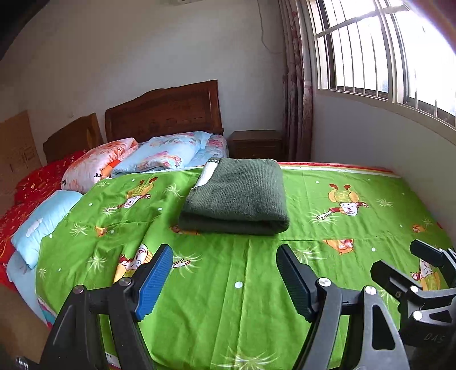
Query: Would you say the bed located at (256, 285) or the folded green knit sweater located at (235, 196) is farther from the camera?
Result: Of the bed located at (256, 285) and the folded green knit sweater located at (235, 196), the one sitting further away is the folded green knit sweater.
Query: Could you tell me the width of the folded green knit sweater located at (235, 196) in centimeters?
Result: Width-wise, the folded green knit sweater located at (235, 196) comes in at 19.9 cm.
